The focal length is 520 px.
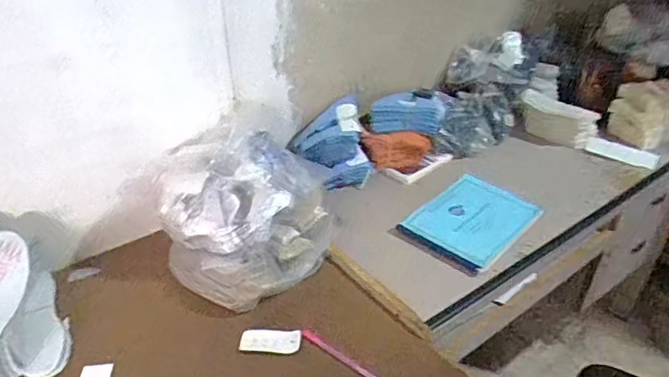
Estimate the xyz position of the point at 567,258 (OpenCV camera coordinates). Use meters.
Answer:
(0.548, 0.164, 1.229)

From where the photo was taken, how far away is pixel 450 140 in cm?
141.9

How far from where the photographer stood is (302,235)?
106.1 cm

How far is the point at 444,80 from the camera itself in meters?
1.56

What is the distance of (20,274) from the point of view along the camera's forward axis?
90.3 centimetres

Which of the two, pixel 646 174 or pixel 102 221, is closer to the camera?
pixel 102 221

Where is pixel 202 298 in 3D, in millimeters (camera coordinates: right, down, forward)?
(-257, 214, 1020)

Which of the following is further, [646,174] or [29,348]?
[646,174]

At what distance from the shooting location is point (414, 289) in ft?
3.65

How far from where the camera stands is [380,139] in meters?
1.33

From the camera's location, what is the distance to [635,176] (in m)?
1.35

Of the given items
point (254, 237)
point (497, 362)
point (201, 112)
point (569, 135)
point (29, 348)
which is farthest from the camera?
point (497, 362)

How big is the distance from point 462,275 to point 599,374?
521 mm

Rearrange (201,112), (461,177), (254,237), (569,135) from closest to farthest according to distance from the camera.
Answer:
(254,237), (201,112), (461,177), (569,135)

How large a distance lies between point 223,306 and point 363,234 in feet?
1.08

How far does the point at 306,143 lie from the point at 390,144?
227mm

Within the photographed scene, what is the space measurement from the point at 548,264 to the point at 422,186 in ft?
1.14

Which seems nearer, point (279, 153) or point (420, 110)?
point (279, 153)

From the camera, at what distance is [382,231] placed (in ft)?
3.83

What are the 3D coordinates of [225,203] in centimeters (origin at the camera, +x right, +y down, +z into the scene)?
(-21.1, 2.9, 101.6)

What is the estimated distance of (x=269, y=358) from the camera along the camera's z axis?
90.1 cm

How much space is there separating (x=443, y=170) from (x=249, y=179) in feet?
1.79

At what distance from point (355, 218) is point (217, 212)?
12.53 inches
